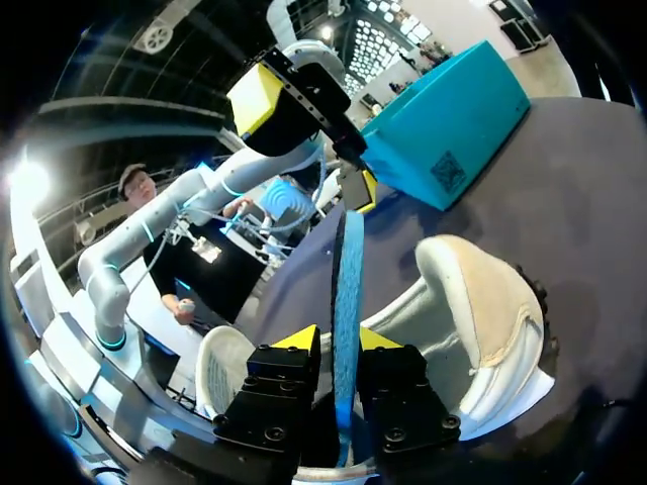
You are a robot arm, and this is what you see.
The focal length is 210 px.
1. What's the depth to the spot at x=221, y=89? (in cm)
442.9 cm from the camera.
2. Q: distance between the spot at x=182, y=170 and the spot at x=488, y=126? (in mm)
That's roughly 7700 mm.
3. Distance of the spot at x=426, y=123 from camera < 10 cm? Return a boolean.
false
